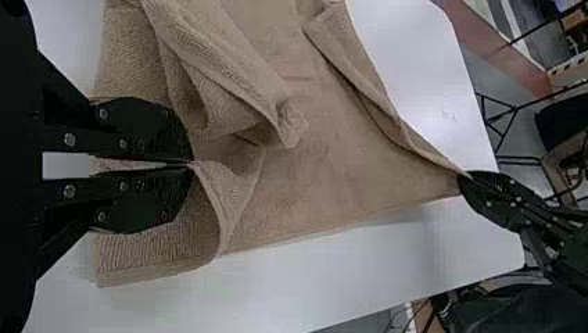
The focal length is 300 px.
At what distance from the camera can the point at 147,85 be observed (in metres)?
0.236

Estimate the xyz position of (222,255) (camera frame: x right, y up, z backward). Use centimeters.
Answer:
(-5.7, -7.3, -24.1)

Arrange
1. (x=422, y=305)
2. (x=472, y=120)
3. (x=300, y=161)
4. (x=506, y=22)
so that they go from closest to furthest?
(x=300, y=161)
(x=472, y=120)
(x=422, y=305)
(x=506, y=22)

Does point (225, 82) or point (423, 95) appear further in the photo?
point (423, 95)

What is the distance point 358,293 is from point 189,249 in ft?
0.605

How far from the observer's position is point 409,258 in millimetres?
374

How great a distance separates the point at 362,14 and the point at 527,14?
7.711 meters

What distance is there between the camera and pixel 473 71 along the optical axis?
3263 mm

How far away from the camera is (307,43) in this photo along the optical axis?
1.218ft

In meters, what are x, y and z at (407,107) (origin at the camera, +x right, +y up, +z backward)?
(0.181, 0.093, -0.481)

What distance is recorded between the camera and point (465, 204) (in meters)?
0.500

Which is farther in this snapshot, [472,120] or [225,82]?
[472,120]

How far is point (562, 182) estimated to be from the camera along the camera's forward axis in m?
2.191

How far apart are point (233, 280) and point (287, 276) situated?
0.170ft

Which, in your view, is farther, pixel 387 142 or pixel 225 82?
pixel 387 142

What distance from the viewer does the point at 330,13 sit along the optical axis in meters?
0.382

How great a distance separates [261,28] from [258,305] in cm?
28.5

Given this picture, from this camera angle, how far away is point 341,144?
0.353 meters

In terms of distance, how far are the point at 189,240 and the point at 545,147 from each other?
4.810 meters

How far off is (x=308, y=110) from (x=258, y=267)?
0.579 feet

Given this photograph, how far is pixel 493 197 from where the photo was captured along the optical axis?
36.8 cm

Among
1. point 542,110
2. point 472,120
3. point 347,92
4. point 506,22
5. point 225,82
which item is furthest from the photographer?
point 506,22

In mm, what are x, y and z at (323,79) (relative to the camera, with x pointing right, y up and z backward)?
(36, 105, -369)
